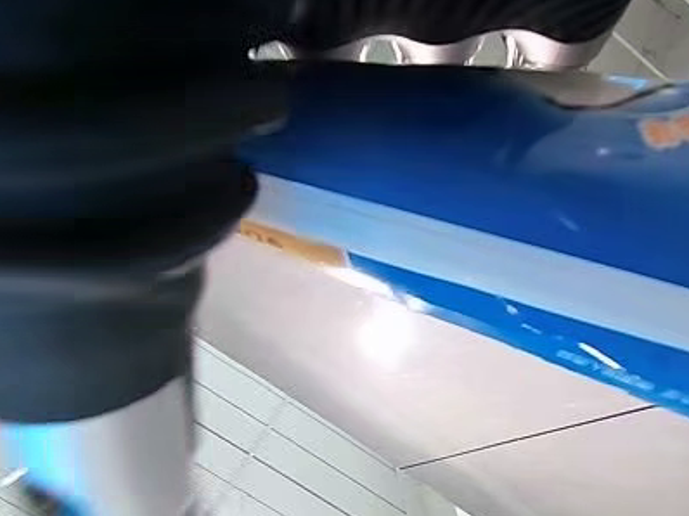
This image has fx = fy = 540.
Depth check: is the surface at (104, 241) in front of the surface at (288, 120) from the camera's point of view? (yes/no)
yes
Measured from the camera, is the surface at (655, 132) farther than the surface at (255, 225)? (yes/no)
no
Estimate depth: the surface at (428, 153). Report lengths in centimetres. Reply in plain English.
8.2cm, roughly.
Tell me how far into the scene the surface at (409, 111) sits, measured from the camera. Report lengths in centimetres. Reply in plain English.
It's about 8.9cm away.
